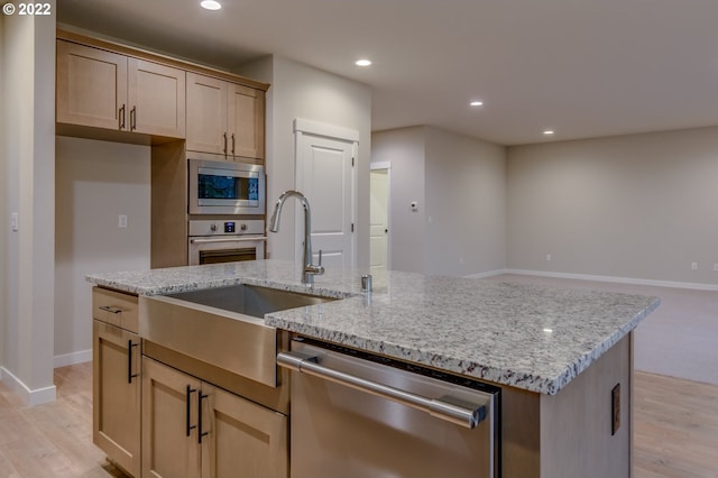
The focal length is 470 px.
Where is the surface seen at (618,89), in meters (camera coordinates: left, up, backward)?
(-2.88, 1.66, -5.21)

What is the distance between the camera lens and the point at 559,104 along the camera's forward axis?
5945mm

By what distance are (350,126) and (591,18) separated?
2346 mm

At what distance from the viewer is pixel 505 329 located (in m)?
1.11

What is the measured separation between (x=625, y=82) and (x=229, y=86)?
4.05m

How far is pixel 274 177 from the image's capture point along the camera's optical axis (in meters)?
4.13

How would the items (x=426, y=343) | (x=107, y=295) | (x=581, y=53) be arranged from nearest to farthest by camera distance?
(x=426, y=343) < (x=107, y=295) < (x=581, y=53)

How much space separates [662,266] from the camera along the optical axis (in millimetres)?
7781

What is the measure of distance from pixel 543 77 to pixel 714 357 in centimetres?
298

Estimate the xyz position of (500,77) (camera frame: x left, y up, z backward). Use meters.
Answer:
(-1.47, 1.67, -4.86)

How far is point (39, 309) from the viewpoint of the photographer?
294 centimetres

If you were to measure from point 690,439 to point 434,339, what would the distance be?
7.44 ft

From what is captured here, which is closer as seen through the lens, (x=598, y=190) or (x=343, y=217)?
(x=343, y=217)

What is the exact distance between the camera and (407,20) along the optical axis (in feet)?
11.3

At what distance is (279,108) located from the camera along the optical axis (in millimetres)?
4176

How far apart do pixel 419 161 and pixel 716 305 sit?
4383 millimetres

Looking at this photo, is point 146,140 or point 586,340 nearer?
point 586,340

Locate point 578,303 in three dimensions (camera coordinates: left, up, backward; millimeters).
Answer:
(-677, -199, -1449)

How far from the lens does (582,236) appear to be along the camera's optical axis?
8.53 m

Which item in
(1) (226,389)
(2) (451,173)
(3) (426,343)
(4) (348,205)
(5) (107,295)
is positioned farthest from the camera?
(2) (451,173)

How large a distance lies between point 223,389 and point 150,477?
62cm

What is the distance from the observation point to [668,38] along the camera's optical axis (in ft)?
12.4

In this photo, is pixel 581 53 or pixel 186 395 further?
pixel 581 53
